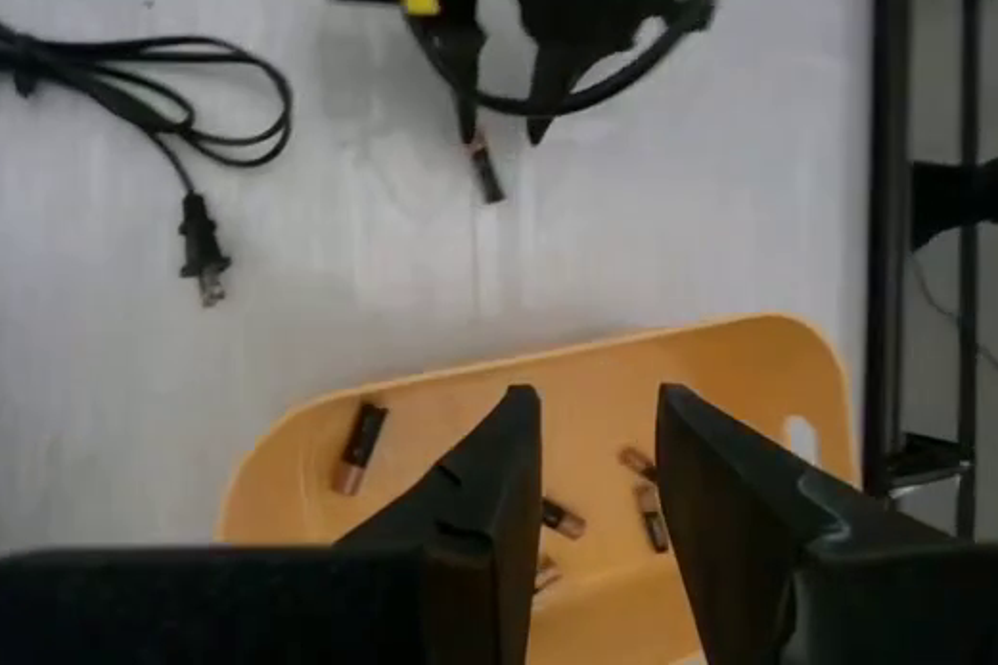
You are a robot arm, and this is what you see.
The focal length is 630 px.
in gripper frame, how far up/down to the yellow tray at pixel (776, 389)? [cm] down: 9.7 centimeters
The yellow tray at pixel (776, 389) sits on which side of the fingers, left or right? right
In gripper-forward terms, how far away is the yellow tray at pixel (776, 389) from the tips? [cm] 20.7 centimeters
